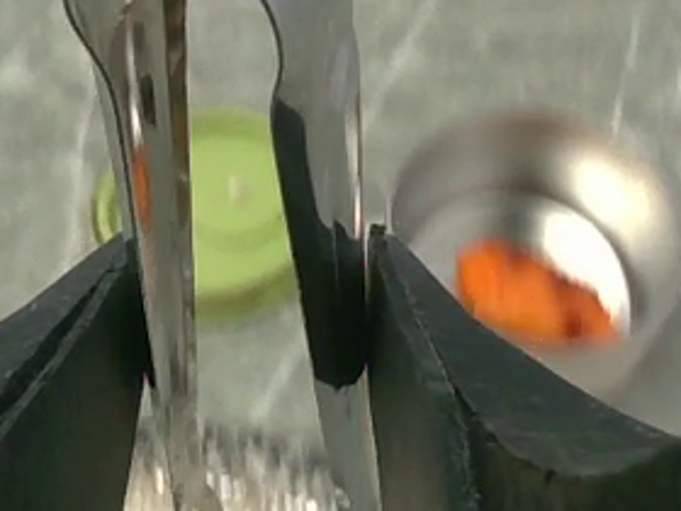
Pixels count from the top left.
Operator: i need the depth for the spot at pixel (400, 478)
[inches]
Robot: The depth is 4.2 inches.
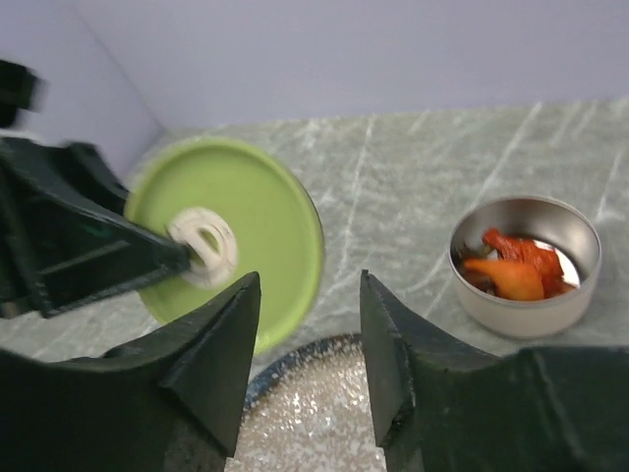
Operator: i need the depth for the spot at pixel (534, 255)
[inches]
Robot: The depth is 12.1 inches.
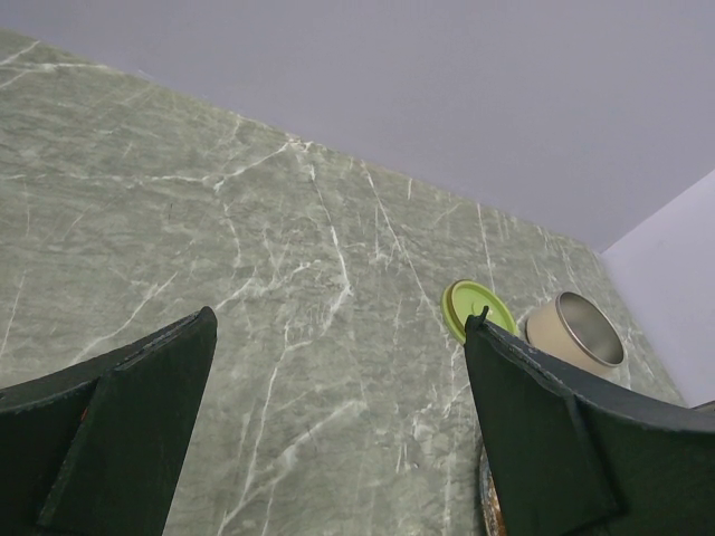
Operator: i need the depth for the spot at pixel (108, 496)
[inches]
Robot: The depth is 3.5 inches.
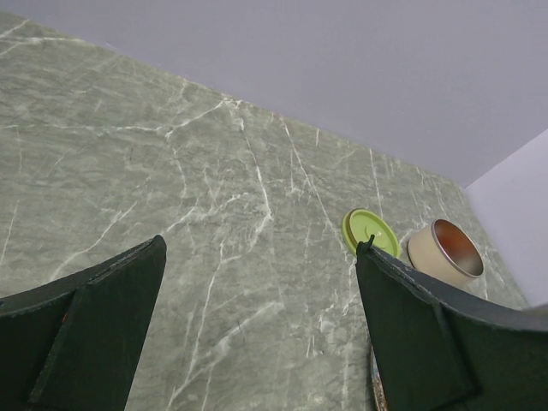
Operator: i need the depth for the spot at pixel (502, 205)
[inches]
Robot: The depth is 33.6 inches.
